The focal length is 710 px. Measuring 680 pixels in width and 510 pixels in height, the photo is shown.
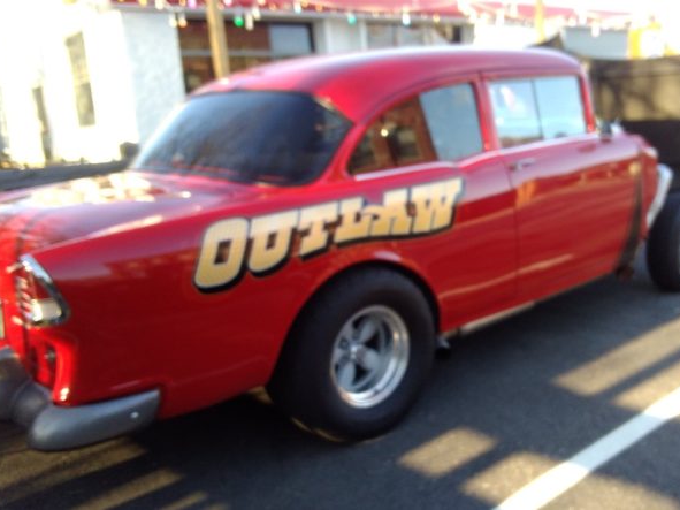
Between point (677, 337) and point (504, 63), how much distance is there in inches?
79.5

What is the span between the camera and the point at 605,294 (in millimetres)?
5422

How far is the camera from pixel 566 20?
18.2 meters

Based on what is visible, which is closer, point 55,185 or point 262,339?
point 262,339

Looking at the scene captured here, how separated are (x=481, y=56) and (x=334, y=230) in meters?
1.54

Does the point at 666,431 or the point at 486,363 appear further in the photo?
the point at 486,363

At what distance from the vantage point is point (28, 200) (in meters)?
3.43

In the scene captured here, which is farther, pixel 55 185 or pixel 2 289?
pixel 55 185

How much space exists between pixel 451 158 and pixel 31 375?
2.17 metres

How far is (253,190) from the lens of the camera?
3115 mm

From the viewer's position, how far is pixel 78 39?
13.5 m

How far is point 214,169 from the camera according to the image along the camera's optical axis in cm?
345

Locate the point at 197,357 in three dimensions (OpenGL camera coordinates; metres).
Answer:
(-0.55, -0.40, -2.79)

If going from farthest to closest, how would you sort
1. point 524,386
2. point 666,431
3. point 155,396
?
point 524,386 → point 666,431 → point 155,396

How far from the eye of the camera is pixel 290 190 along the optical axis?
309cm

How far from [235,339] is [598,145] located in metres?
2.74

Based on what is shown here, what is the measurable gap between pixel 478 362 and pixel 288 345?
160cm

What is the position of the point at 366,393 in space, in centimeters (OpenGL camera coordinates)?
(13, -66, -342)

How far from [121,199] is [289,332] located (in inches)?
36.4

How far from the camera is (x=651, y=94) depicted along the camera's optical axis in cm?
681

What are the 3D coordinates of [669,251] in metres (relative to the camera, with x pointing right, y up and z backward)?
(2.36, 0.02, -4.99)

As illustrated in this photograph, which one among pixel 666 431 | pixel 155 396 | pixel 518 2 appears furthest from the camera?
pixel 518 2

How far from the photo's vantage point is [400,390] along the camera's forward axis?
136 inches
